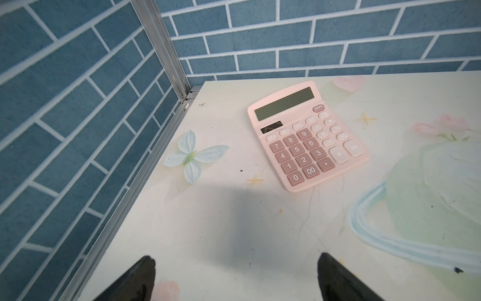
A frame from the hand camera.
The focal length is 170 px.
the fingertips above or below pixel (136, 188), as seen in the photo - below
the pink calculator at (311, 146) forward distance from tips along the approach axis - 0.148 m
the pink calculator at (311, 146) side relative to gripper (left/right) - right
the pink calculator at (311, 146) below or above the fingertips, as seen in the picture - above
